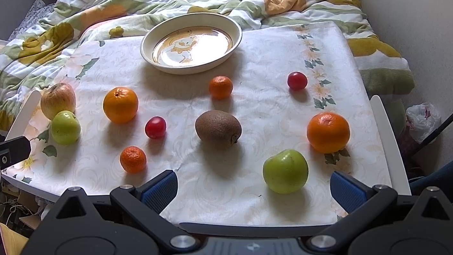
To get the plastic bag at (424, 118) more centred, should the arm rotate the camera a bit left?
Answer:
no
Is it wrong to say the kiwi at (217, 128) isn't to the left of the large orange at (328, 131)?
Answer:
yes
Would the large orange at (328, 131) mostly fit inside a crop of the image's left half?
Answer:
no
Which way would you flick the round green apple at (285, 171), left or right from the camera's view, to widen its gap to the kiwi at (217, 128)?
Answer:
right
